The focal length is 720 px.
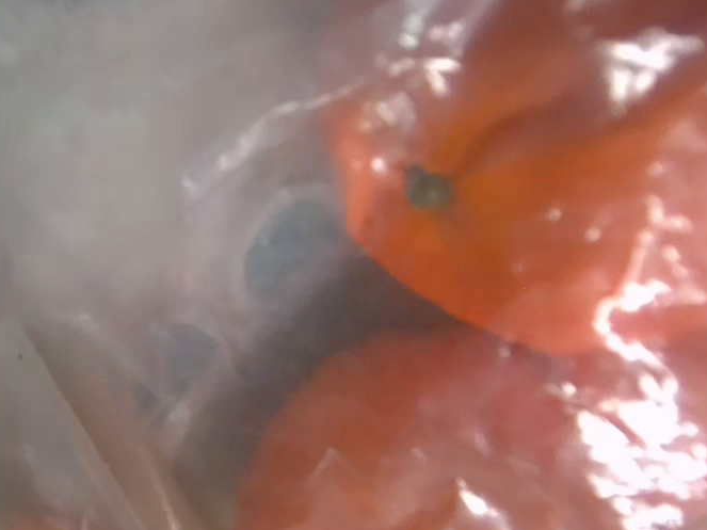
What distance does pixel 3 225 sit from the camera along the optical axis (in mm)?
102

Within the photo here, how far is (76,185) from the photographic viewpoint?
0.350ft

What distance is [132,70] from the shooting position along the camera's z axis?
0.105 meters

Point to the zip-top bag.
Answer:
(2, 440)

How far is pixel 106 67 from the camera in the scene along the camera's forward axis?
103 millimetres
